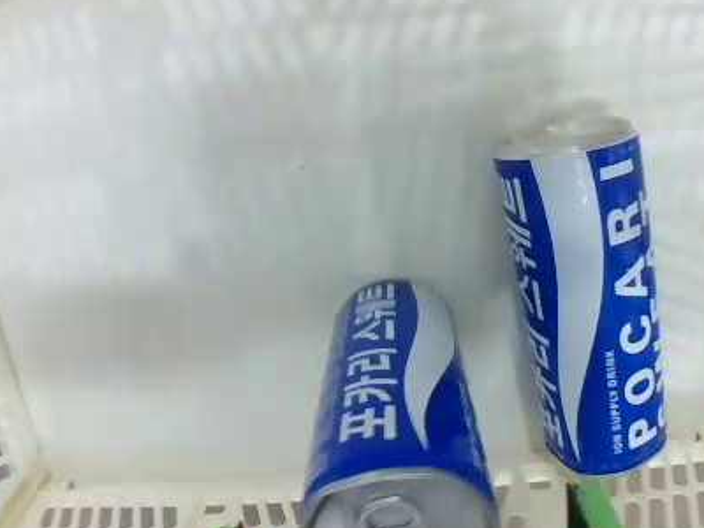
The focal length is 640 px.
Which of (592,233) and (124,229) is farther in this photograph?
(124,229)

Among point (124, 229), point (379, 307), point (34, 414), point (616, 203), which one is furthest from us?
point (34, 414)

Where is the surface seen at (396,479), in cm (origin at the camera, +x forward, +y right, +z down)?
(15.1, 1.1, 5.3)

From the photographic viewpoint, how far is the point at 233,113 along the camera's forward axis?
0.799ft

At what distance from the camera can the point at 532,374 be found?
268 millimetres

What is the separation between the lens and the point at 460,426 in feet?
0.574

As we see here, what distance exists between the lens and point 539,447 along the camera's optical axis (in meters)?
0.278

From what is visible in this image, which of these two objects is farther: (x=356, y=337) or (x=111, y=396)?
(x=111, y=396)

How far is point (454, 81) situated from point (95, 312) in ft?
0.594

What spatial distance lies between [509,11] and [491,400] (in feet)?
0.537

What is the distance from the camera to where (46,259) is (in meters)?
0.266

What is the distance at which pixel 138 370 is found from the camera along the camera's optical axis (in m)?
0.279

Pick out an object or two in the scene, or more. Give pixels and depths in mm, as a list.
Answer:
- blue-and-white Pocari can (396, 453): 157 mm
- basket floor (178, 171): 251 mm

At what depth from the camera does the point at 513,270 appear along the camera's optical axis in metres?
0.256

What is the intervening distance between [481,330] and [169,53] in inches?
6.68

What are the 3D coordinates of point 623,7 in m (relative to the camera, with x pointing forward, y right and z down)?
(0.221, 0.103, -0.102)

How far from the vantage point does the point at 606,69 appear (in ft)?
0.751

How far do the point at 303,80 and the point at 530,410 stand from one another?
0.171 metres
